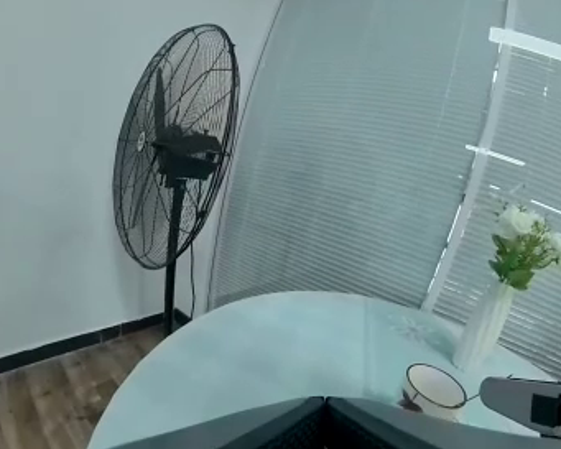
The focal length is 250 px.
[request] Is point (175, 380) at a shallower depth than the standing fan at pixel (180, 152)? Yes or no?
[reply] yes
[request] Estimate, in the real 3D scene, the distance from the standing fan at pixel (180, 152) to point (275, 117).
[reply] 56.9 cm
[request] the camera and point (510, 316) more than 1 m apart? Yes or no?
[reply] no
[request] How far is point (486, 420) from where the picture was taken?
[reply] 23.2 cm
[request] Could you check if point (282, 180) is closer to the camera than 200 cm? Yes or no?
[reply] yes
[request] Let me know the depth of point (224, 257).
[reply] 137.6 cm
